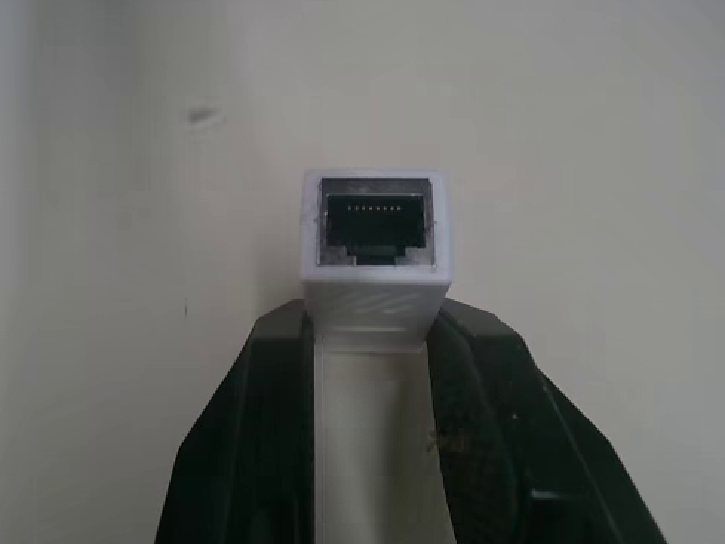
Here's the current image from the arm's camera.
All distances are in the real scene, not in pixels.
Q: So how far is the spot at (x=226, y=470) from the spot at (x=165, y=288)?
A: 5.5 centimetres
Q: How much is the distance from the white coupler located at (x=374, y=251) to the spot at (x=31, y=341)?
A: 6.7 centimetres
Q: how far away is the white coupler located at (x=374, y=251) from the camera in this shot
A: 8.3 centimetres
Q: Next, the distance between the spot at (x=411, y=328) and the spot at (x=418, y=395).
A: 1.5 centimetres
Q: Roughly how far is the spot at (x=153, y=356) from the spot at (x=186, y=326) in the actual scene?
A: 0.8 centimetres
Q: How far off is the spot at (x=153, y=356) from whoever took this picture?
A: 10.3 centimetres
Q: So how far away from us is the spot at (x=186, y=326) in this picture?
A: 10.6 centimetres
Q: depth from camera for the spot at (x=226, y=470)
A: 6.2 centimetres
